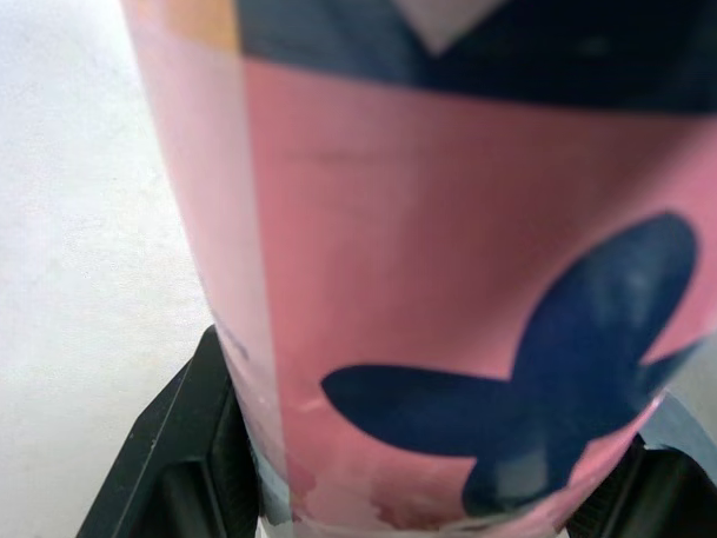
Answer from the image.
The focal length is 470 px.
Depth of pixel column 194, row 380 from the viewer in centimetres? Answer: The camera is 6.6 cm from pixel column 194, row 380.
How far is pixel column 39, row 154 from me, looking through this camera in centimetres? Answer: Somewhere near 13.0 cm.
Give the range difference of pixel column 85, row 283 relative to pixel column 221, row 463. [centimetres] Answer: Estimated 5.7 cm.
What's the length of the vector from pixel column 488, row 139 to pixel column 39, row 154 in centimetres? Answer: My estimate is 13.6 cm.
Is it the case that pixel column 97, row 341 is closer to the camera than pixel column 488, row 139? (yes/no) Answer: No
how far away is pixel column 126, row 260 from the camera in this shot
[centimetres] Answer: It's roughly 12.2 cm from the lens.
